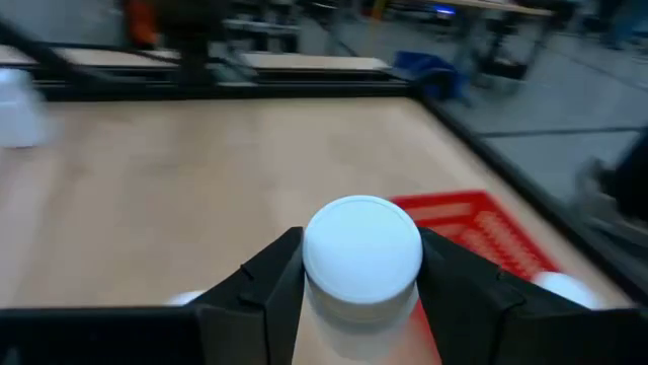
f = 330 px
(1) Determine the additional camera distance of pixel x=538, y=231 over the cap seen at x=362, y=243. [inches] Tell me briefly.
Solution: From the viewpoint, pixel x=538, y=231 is farther than the cap seen at x=362, y=243 by approximately 10.7 inches.
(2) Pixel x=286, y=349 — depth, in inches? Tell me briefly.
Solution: The estimated depth of pixel x=286, y=349 from the camera is 3.0 inches.
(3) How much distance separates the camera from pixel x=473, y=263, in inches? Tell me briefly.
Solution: The estimated depth of pixel x=473, y=263 from the camera is 3.0 inches.
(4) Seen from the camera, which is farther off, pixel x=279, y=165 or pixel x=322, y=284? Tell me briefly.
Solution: For pixel x=279, y=165 versus pixel x=322, y=284, the deeper object is pixel x=279, y=165.
